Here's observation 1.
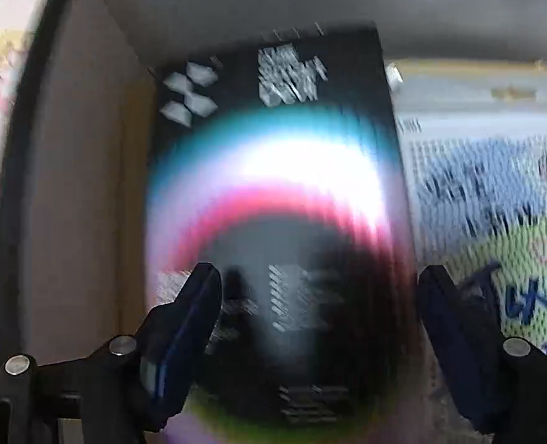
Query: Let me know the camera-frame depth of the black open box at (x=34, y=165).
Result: 111 mm
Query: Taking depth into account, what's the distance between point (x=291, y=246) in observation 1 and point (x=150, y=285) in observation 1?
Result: 51 mm
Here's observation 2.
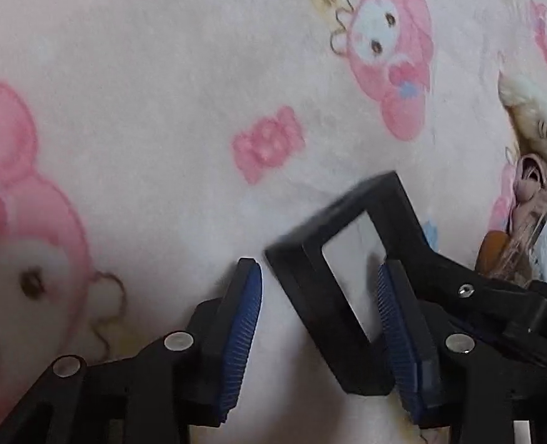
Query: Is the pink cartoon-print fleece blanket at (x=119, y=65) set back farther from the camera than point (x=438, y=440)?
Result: No
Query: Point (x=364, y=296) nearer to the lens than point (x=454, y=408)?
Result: No
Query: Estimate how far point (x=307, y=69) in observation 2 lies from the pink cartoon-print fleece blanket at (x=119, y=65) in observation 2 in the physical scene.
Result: 74 mm
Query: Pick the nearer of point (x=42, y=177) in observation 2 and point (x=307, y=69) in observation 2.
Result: Point (x=42, y=177) in observation 2
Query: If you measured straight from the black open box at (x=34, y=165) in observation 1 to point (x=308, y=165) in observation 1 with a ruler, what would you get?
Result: 93 mm
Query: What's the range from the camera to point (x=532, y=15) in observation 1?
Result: 131 mm
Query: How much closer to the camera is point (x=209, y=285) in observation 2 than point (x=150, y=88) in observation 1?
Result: 58 mm
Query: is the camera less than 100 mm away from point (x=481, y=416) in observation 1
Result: Yes
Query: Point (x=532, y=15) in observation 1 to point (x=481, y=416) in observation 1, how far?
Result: 171 mm
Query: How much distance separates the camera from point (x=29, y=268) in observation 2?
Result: 78 mm
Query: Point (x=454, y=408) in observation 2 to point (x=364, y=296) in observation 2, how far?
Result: 74 mm
